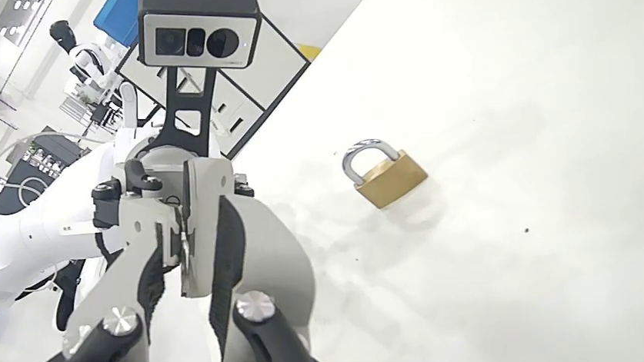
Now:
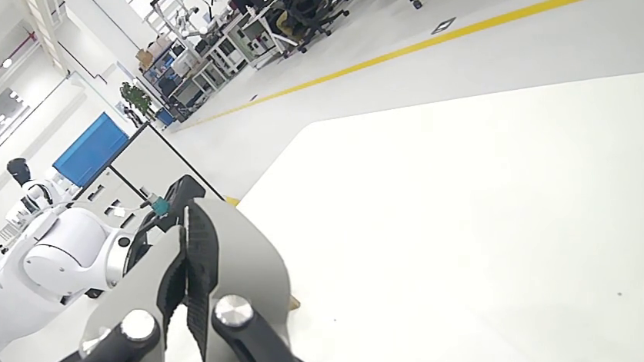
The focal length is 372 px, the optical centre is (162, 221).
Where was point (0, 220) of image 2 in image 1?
[59, 93]
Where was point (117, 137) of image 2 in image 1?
out of view
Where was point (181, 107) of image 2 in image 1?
out of view
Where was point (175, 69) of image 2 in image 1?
out of view
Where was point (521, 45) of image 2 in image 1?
out of view
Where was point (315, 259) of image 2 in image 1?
[490, 116]
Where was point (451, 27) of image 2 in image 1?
out of view
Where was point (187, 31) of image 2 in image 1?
out of view
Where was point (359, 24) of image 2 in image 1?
out of view
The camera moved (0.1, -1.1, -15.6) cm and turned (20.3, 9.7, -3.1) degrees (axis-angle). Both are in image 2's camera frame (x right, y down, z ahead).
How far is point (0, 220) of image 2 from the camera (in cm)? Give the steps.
Same point in image 1: (59, 93)
Lens distortion: small
Without the rotation = (59, 93) rotated by (-20.3, -9.7, 3.1) degrees = (-1, 219)
Disparity in x = -1 − 0 = -1 px, too small to triangulate
Depth ≈ 575.7 cm
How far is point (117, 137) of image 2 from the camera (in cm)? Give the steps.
Same point in image 1: out of view, so can't triangulate
Depth ≈ 222.4 cm
